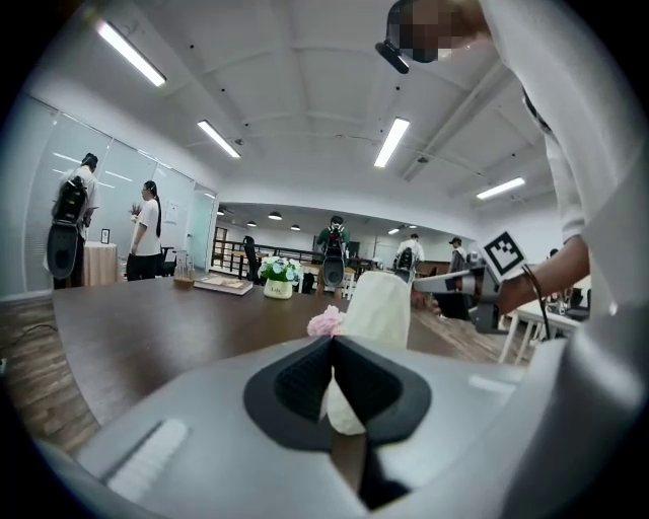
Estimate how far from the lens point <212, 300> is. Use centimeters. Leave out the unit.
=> 45.8
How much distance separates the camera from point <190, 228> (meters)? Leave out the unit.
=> 3.126
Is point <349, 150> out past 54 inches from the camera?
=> yes
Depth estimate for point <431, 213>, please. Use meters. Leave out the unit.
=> 3.687
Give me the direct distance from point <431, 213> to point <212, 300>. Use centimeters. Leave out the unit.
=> 483.3
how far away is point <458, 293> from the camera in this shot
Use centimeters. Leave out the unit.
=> 21.6
